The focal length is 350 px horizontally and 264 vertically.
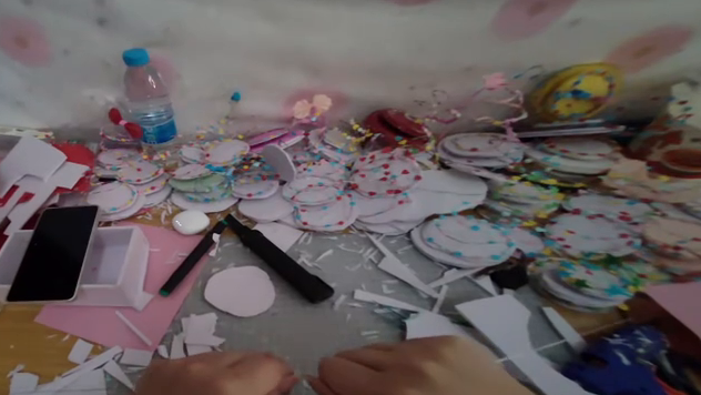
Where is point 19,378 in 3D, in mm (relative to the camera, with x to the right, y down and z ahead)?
(-308, 242, 236)

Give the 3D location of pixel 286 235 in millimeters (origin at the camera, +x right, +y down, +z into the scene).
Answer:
(-75, 62, 457)

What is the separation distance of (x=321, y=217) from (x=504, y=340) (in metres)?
0.23

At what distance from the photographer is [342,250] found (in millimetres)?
457

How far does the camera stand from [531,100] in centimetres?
65.2

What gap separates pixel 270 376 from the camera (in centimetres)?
17.3

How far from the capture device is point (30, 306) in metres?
0.29

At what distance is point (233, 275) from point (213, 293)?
0.04 meters

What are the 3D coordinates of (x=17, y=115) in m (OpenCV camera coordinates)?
(-0.510, -0.192, 0.434)

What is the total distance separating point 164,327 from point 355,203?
0.969 ft

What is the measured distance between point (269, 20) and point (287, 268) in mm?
391

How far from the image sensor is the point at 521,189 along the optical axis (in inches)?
21.66

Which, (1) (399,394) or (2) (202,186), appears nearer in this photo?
(1) (399,394)

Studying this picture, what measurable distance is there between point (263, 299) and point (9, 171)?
0.44 meters

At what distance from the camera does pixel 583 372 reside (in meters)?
0.39

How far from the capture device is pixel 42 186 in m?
0.37

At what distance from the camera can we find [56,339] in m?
0.28

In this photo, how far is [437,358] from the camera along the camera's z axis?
0.20m

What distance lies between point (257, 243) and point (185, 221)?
0.342 ft
